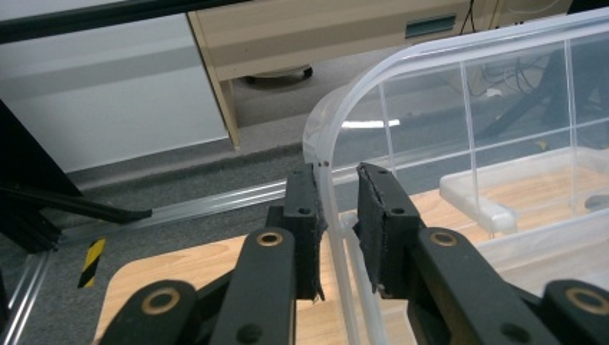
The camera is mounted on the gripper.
> Camera-to-point at (204, 160) range, in inches?
54.4
> Would you say the point at (122, 29) sits under 70 inches away from the camera? (yes/no)
Yes
> How far back from the lens is the point at (408, 32), in inches?
49.5
> Order the point at (259, 49) and the point at (296, 193) by distance to the camera: which is closest?
point at (296, 193)
> Tell me how far into the scene the point at (267, 107) sits, measured from the camera. [inches]
64.3
> Would the point at (381, 282) be more than 2.2 inches from the camera in this shot? (yes/no)
Yes
> What's the length of the vector from the point at (204, 160) to the point at (408, 32), in inches?
39.9
